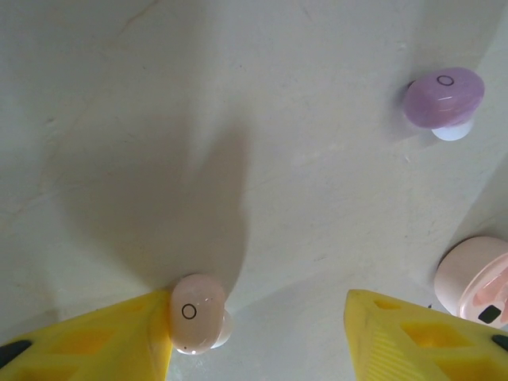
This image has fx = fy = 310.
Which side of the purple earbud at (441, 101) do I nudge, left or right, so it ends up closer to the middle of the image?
right
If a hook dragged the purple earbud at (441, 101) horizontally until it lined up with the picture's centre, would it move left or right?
left
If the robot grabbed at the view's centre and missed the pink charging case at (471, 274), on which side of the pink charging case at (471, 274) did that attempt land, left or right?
left
